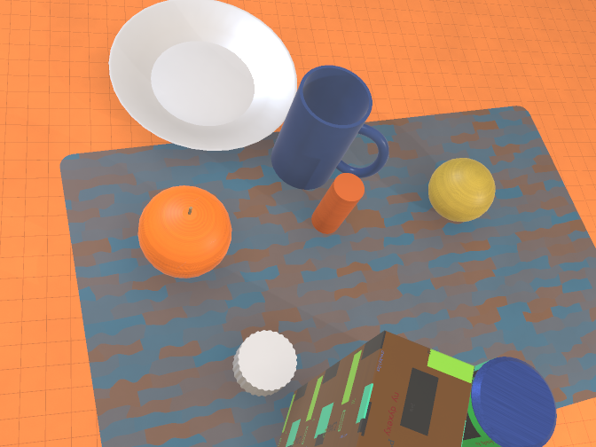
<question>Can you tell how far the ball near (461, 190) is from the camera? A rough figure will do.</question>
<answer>~58 cm</answer>
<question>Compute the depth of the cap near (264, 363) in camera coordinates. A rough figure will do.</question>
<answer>~49 cm</answer>
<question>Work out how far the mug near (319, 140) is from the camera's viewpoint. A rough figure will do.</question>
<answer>~53 cm</answer>
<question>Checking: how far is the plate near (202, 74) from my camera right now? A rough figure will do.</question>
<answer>~63 cm</answer>
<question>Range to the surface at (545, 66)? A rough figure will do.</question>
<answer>~77 cm</answer>
